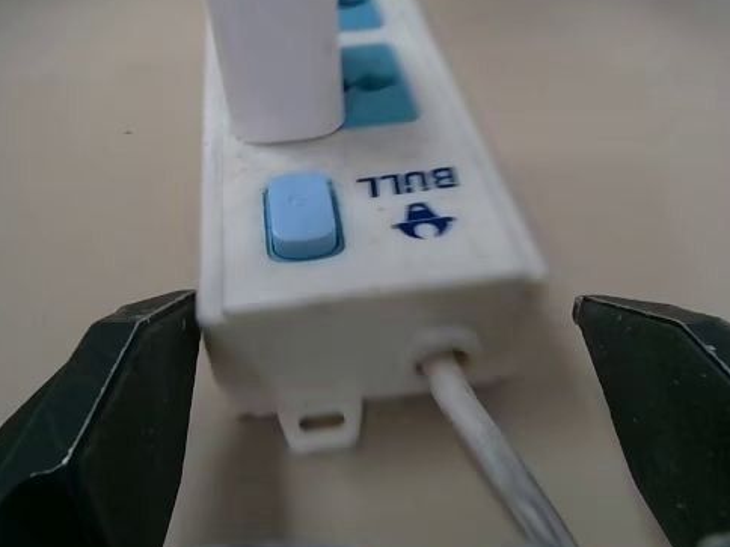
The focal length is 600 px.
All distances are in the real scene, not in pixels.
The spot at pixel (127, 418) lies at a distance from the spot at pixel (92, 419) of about 0.6 cm.
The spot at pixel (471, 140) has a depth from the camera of 11.4 cm.
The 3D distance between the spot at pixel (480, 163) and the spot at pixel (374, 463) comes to 5.8 cm.
